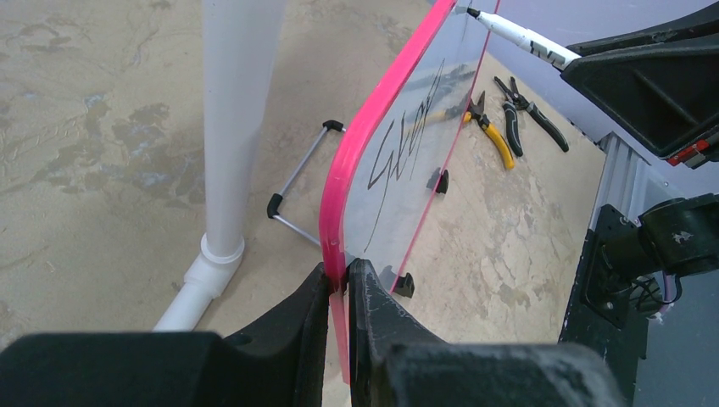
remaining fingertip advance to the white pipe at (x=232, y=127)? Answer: I'd say 5.5cm.
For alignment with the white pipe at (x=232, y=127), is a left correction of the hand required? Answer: yes
